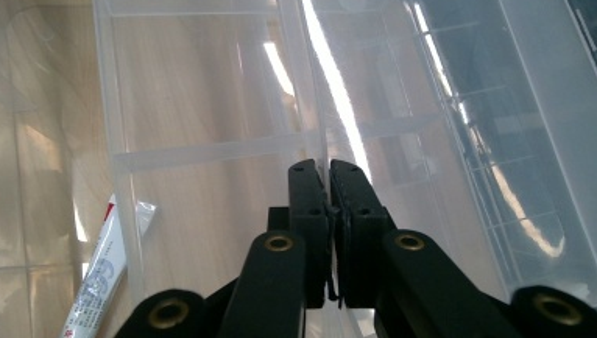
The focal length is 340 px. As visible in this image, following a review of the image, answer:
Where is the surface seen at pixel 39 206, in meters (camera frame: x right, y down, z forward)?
(-0.190, 0.028, 0.245)

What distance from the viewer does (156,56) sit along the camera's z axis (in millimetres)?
295

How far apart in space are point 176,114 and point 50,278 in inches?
5.99

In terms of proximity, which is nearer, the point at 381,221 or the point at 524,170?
the point at 381,221

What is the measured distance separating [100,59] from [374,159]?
257 millimetres

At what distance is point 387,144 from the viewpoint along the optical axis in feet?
1.079

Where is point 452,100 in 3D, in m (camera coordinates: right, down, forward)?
(0.160, -0.071, 0.353)

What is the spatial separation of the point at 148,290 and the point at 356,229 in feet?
0.746

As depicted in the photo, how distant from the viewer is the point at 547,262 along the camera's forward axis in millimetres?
338

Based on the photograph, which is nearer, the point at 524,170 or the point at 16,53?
the point at 16,53

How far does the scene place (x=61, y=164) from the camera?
0.836ft

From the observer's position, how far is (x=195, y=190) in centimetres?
27.8

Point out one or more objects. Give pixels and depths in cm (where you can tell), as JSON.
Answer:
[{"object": "thin clear wall", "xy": [315, 70]}, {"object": "small white tube", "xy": [97, 288], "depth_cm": 24.0}]

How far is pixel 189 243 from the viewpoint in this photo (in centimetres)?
26.8

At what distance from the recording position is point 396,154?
0.328 meters

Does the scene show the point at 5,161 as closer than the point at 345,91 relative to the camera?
Yes

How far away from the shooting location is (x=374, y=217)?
7.9 centimetres

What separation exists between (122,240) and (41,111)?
12.1 cm
